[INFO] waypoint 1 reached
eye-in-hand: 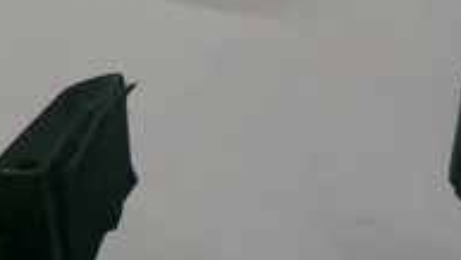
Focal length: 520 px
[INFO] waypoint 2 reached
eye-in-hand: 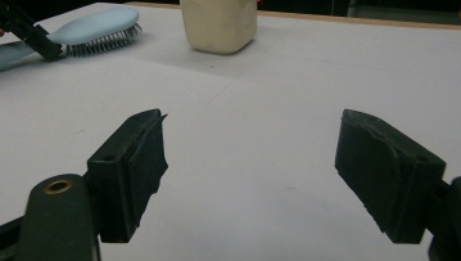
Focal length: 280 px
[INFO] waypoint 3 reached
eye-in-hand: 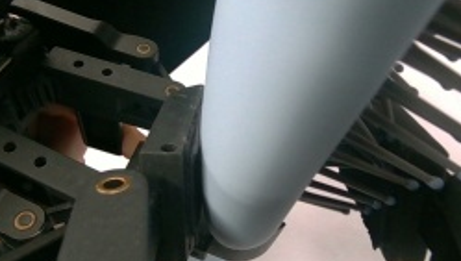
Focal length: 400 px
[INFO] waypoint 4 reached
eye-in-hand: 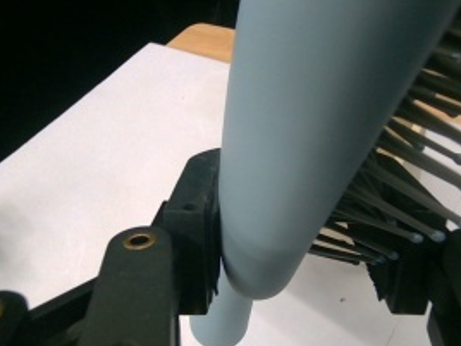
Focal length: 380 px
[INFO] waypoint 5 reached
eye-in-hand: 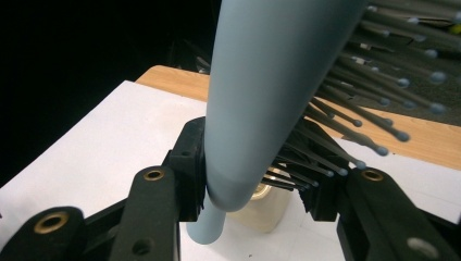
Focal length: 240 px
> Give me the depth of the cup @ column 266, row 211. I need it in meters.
approx. 0.244 m
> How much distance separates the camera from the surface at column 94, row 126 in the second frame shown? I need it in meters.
approx. 0.251 m
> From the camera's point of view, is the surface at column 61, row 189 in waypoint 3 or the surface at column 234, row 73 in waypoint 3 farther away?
the surface at column 61, row 189 in waypoint 3
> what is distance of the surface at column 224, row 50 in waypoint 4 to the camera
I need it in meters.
approx. 0.590 m
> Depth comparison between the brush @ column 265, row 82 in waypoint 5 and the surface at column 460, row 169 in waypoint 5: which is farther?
the surface at column 460, row 169 in waypoint 5
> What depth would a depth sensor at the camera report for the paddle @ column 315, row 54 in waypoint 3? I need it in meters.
approx. 0.049 m
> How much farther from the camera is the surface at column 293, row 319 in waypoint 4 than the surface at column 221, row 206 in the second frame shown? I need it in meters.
0.107 m
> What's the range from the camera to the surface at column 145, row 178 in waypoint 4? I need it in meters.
approx. 0.427 m
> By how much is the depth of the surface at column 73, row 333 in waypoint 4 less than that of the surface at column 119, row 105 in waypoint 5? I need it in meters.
0.474 m
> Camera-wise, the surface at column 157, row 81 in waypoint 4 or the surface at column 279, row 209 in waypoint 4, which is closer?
the surface at column 279, row 209 in waypoint 4
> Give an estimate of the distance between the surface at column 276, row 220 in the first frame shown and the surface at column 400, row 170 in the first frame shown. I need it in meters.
approx. 0.053 m
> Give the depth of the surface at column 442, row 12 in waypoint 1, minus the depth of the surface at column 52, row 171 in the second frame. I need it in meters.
0.080 m
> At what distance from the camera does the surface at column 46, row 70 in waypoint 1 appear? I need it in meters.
approx. 0.282 m
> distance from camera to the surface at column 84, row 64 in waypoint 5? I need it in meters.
approx. 1.069 m
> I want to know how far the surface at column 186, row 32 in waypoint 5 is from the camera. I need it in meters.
approx. 1.506 m
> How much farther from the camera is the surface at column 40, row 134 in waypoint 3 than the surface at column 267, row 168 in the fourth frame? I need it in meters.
0.099 m
